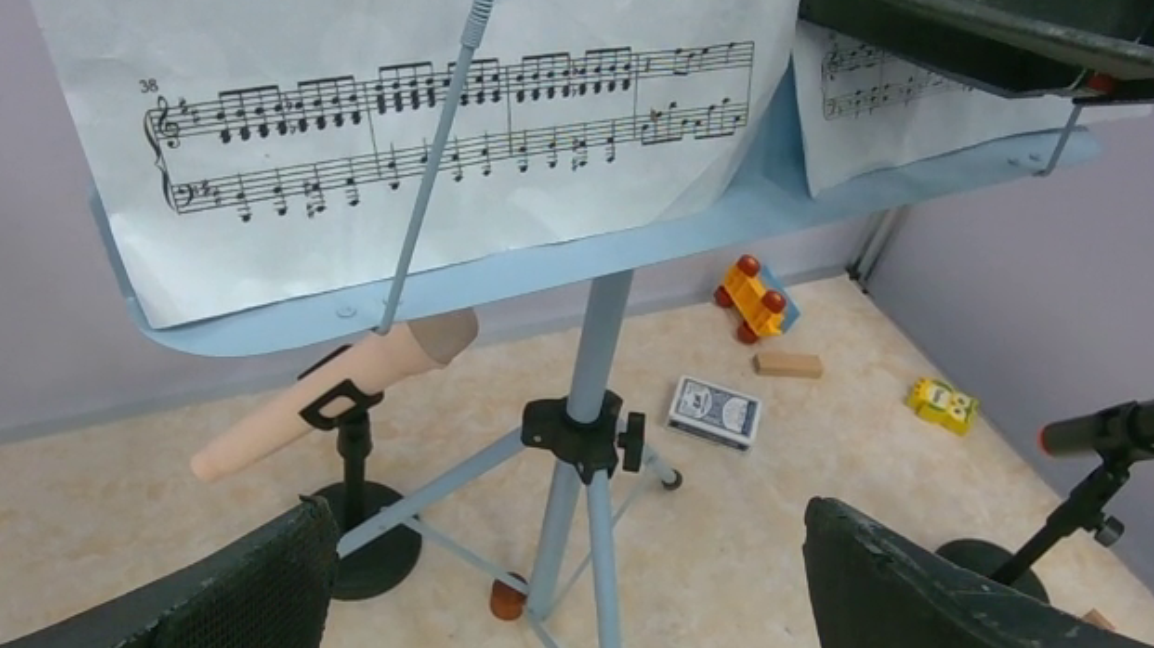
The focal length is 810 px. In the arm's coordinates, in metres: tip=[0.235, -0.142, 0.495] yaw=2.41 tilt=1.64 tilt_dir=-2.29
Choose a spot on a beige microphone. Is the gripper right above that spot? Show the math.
Beige microphone: at (417, 348)
Spot straight below the gripper: below the picture
Gap right in the picture: about -0.066 m
Gap up in the picture: about 0.283 m
Picture right, in the arm's axes = (cos(yaw), sin(yaw)) = (cos(2.41), sin(2.41)) = (-0.744, 0.668)
Picture up, in the arm's axes = (-sin(yaw), cos(yaw)) = (-0.668, -0.744)
Move = gap right * picture right + gap up * picture up = -0.066 * (-0.744, 0.668) + 0.283 * (-0.668, -0.744) = (-0.140, -0.255) m
New position = tip + move = (0.235, -0.142) + (-0.140, -0.255) = (0.095, -0.397) m
Length of the move = sqrt((-0.140)^2 + (-0.255)^2) = 0.291 m
Lined up (within 0.02 m)? 0.291 >= 0.02, so no
